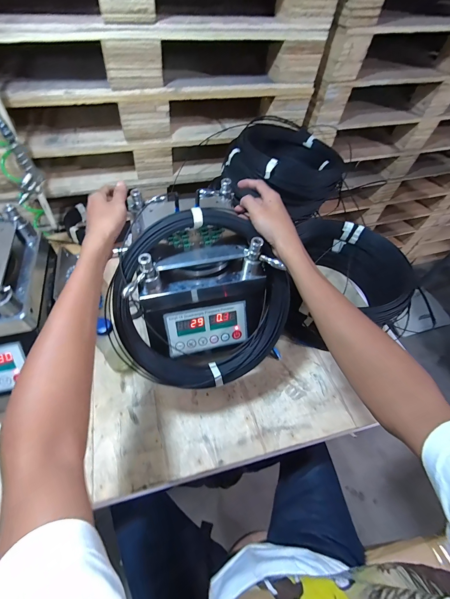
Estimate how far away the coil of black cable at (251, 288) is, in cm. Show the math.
Edges: (106, 298), (289, 298)
True size ≈ 31.3 cm
Size in the image = 289 - 106 = 183 px
Focal length ≈ 260 px
Depth = focal length * true size / size in the image = 260 * 31.3 / 183 = 44.5 cm
